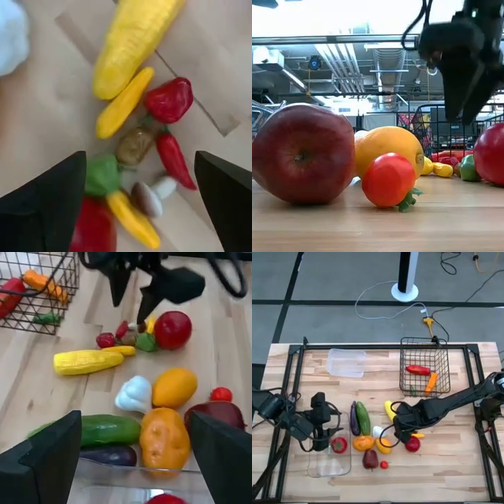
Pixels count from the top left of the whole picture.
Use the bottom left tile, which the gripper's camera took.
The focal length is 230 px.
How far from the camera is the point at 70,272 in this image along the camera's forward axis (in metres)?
0.553

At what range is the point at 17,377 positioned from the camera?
1.301 feet

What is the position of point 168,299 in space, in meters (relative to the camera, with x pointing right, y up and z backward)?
(0.052, 0.097, -0.281)

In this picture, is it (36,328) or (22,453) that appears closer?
(22,453)

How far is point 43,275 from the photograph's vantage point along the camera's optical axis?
0.512 metres

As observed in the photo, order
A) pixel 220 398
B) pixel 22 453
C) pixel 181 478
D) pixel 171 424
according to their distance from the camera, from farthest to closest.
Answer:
pixel 220 398 > pixel 181 478 > pixel 171 424 > pixel 22 453

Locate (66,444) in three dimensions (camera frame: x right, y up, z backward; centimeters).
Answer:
(-2.2, -2.4, -8.2)

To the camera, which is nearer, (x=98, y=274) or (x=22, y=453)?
(x=22, y=453)

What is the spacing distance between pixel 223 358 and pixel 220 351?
18mm

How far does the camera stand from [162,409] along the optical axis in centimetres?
31.6

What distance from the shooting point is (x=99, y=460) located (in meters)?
0.291

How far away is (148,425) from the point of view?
30.4 cm

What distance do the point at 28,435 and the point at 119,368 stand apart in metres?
0.187

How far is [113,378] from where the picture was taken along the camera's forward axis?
39.9 cm

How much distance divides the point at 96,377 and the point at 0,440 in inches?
7.20

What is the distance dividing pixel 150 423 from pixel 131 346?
0.537ft

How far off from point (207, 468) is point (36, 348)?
411mm

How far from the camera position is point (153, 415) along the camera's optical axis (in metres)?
0.311

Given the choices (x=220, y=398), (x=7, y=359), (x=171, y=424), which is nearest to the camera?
(x=171, y=424)

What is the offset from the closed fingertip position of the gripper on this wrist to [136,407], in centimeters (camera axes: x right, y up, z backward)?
(0.9, -2.2, -22.3)

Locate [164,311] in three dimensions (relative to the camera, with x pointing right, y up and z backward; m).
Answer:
(0.083, 0.144, -0.494)

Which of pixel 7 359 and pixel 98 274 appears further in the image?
pixel 98 274

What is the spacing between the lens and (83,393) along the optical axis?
0.382 meters

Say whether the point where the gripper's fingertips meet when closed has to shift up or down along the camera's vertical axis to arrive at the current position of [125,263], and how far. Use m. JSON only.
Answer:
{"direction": "up", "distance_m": 0.159}

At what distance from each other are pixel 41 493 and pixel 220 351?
43.1 centimetres

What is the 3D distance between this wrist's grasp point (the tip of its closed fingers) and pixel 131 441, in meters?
0.220

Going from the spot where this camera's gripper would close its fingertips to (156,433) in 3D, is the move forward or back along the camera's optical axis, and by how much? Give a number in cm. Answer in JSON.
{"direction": "forward", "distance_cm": 18.2}
